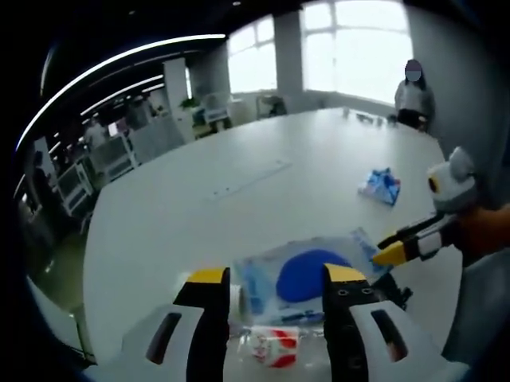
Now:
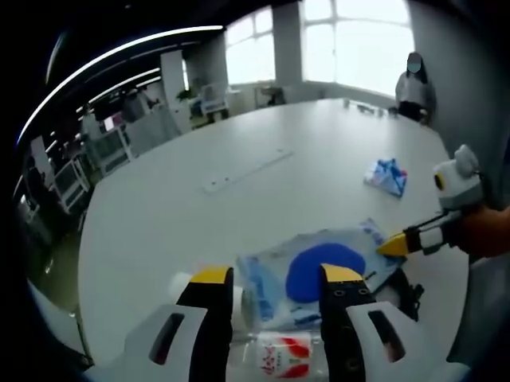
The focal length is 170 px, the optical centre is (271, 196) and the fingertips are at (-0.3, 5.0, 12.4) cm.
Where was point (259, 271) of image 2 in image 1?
[253, 272]
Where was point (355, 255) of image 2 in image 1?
[343, 260]
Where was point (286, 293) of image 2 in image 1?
[276, 292]
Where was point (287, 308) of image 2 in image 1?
[276, 306]
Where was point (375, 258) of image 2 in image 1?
[363, 264]
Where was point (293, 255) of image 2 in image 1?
[285, 259]
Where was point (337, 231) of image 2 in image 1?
[328, 238]
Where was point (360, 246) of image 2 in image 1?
[348, 252]
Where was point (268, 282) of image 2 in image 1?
[260, 282]
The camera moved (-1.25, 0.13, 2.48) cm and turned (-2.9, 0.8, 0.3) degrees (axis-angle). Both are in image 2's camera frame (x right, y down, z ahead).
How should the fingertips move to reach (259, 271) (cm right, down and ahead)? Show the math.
In image 1: (253, 272)
Lens distortion: small
With the camera's turn undone = (253, 272) rotated by (2.9, -0.8, -0.3) degrees = (251, 262)
Parallax in y = 262 - 271 = -9 px, too small to triangulate
Estimated depth ~ 20.7 cm
Right of the camera ~ -1.6 cm
Down from the camera ~ 9.9 cm
From the fingertips = (right, down, depth) - fingertips = (-1.6, 9.9, 20.7) - (-0.3, 5.0, 12.4) = (-1.3, 4.9, 8.3) cm
Between the fingers? no
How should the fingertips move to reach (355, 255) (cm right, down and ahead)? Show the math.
In image 1: (343, 260)
Lens distortion: too large to triangulate
Estimated depth ~ 20.7 cm
Right of the camera ~ 11.8 cm
Down from the camera ~ 8.3 cm
From the fingertips = (right, down, depth) - fingertips = (11.8, 8.3, 20.7) - (-0.3, 5.0, 12.4) = (12.1, 3.3, 8.3) cm
Between the fingers? no
